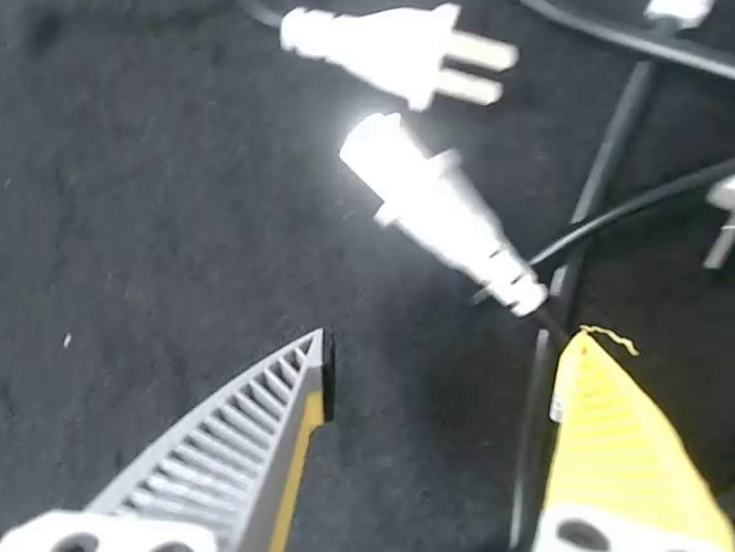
The camera depth at the white plug located at 441,218 is 12.8 centimetres.
Depth comparison of the surface at 235,408 and the surface at 593,1: the farther is the surface at 593,1.
The camera sees the surface at 228,64 at a depth of 16.9 centimetres.
The estimated depth of the surface at 606,336 from the camera is 13.2 centimetres.
The range from the camera to the surface at 59,98 is 18.7 centimetres.
The white plug located at 441,218 and the surface at 235,408 sit about 5.9 centimetres from each other.
